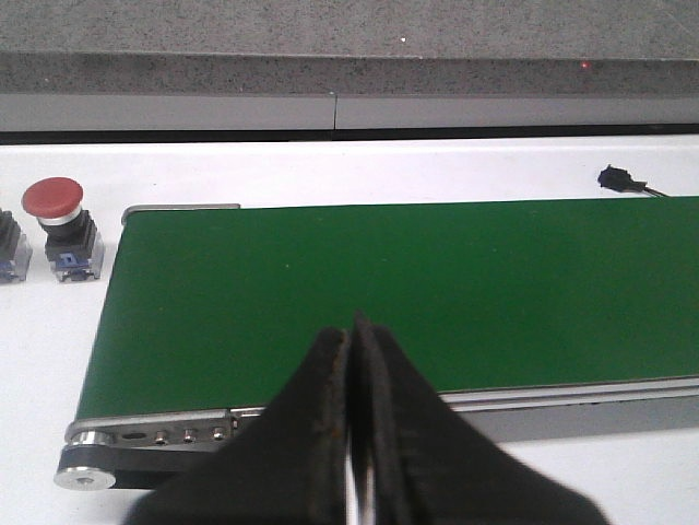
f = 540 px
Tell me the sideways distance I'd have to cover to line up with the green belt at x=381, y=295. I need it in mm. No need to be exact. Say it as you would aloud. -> Right: twenty-three millimetres.
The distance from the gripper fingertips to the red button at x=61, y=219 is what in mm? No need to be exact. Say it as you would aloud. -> Three hundred twenty millimetres.
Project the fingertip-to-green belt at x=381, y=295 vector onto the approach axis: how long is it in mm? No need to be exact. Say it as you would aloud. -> Two hundred nine millimetres.
